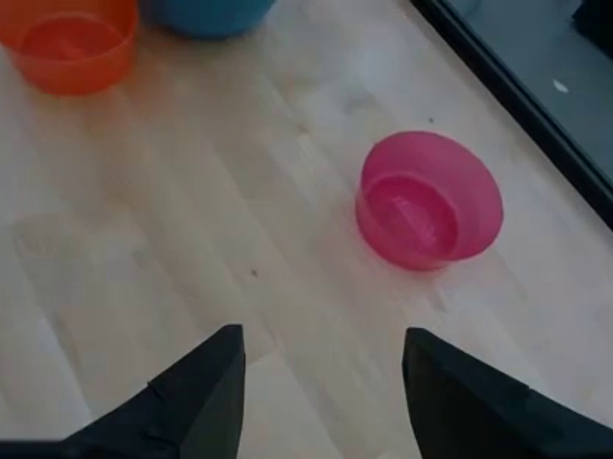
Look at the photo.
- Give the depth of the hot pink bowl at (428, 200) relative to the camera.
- around 42.4cm
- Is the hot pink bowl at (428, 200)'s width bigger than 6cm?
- yes
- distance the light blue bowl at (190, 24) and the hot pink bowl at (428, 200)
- around 26.3cm
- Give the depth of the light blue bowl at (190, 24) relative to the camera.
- around 42.1cm
